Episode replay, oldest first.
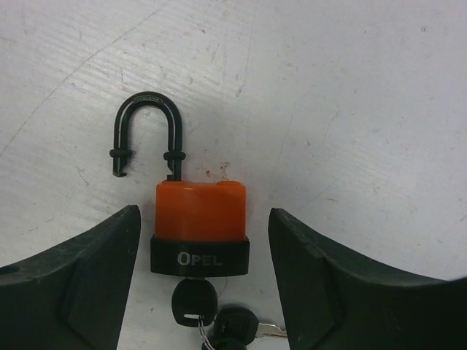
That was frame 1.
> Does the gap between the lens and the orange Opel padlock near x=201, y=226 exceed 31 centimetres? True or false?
false
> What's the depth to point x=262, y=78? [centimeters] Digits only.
15.7
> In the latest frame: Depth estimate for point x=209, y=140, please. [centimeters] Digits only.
15.8
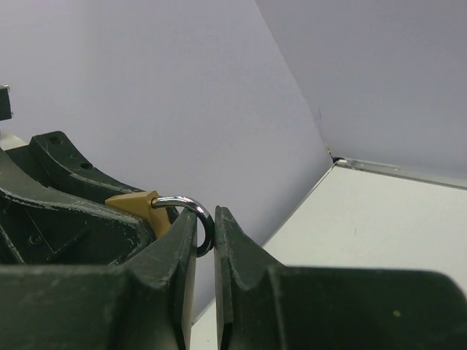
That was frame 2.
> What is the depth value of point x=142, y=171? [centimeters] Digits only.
70.2
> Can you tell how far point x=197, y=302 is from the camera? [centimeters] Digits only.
82.4
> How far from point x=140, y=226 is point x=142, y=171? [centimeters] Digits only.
59.8
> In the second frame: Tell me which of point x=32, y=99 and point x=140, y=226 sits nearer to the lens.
point x=140, y=226
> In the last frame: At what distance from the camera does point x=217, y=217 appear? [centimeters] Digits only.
12.7
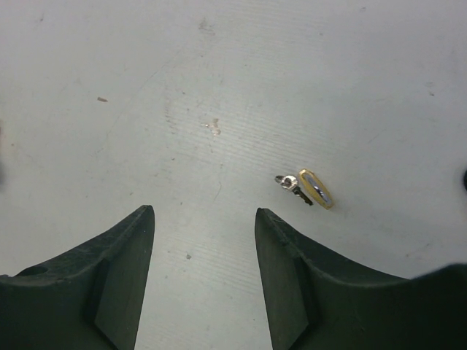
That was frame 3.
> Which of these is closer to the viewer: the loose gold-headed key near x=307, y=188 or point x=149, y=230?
point x=149, y=230
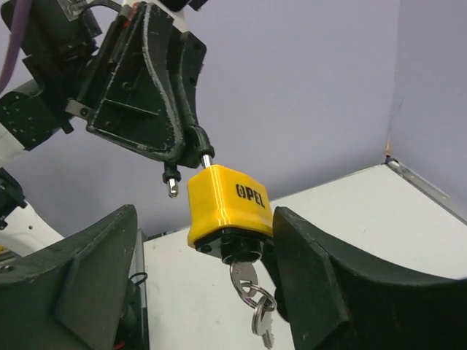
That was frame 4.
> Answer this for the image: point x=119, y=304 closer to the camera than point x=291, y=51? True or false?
true
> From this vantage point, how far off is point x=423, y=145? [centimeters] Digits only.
81.6
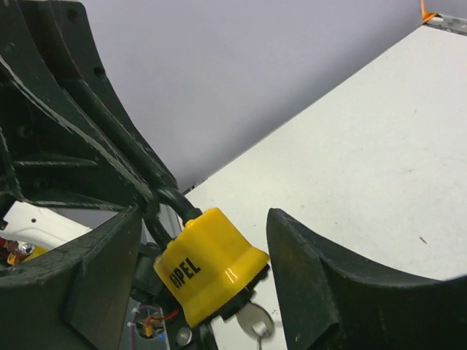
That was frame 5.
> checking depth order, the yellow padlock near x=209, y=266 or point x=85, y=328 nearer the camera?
point x=85, y=328
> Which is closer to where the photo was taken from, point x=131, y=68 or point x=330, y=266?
point x=330, y=266
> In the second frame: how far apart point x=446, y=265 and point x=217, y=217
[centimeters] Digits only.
63.8
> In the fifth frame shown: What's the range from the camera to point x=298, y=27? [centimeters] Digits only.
68.5
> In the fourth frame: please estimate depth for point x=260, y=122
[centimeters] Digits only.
79.2
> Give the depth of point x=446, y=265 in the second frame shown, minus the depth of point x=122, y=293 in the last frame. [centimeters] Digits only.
49.3
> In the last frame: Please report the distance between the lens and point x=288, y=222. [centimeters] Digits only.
12.0
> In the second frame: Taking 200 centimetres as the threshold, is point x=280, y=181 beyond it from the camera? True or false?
false
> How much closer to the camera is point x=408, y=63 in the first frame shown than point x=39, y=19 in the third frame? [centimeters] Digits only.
17.2
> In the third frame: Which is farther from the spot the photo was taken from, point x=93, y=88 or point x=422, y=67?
point x=93, y=88
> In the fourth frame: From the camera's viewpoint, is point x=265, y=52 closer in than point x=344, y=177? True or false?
true
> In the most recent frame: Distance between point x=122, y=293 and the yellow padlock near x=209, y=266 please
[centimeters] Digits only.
4.3
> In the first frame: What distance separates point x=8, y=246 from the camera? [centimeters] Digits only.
15.1
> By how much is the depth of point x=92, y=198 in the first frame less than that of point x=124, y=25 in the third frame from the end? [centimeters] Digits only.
16.7
